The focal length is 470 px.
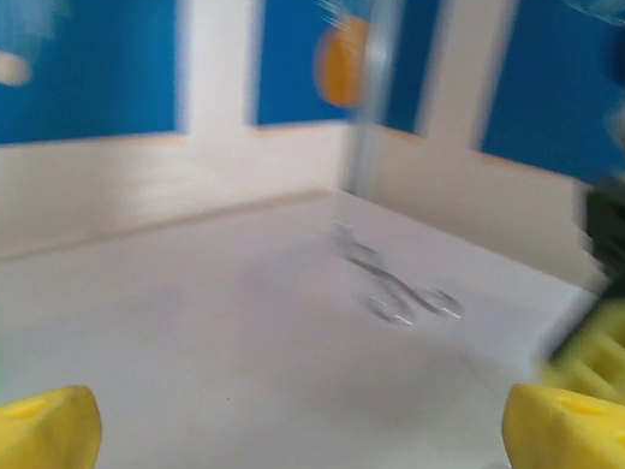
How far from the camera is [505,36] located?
748 mm

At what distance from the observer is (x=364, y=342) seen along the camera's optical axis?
19.01 inches

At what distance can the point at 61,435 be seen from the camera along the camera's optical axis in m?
0.081

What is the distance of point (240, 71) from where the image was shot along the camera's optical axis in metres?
0.731

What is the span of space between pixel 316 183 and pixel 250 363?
557 millimetres

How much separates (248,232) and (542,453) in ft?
2.070

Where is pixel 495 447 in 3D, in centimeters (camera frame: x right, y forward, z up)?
(14.3, 37.4, -16.7)

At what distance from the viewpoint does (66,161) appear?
0.592 meters

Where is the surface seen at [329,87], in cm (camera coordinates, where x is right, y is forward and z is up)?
(3.2, 87.8, 27.3)

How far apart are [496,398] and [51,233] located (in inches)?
22.03

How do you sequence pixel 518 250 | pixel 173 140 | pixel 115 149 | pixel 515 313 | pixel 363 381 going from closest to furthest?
pixel 363 381 < pixel 515 313 < pixel 115 149 < pixel 173 140 < pixel 518 250

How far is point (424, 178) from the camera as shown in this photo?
0.894 meters

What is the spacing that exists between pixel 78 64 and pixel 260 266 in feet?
1.098

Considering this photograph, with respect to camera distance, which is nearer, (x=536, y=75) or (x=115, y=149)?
(x=115, y=149)

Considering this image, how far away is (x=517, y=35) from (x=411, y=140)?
246 mm

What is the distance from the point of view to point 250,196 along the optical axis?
82.9cm

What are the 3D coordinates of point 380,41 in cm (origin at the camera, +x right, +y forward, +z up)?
(12.8, 89.6, 36.4)

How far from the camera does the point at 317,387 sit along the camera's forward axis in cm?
41.3

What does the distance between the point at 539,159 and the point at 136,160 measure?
60.6 cm

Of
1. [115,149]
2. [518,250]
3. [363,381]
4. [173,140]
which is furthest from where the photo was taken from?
[518,250]

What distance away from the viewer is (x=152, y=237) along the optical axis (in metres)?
0.650

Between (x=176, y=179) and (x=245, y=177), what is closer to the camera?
(x=176, y=179)

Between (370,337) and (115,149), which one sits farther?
(115,149)
